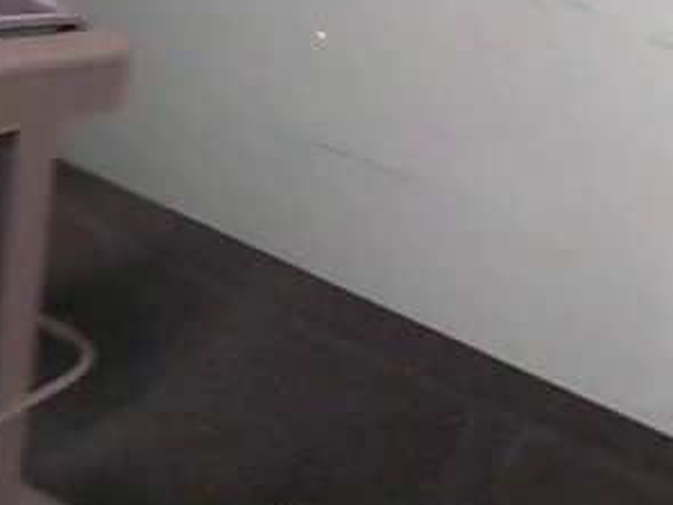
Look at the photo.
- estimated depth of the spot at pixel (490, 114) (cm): 70.2
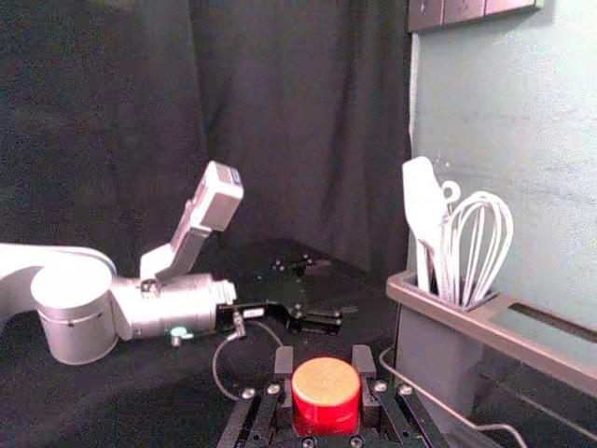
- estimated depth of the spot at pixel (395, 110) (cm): 86.6
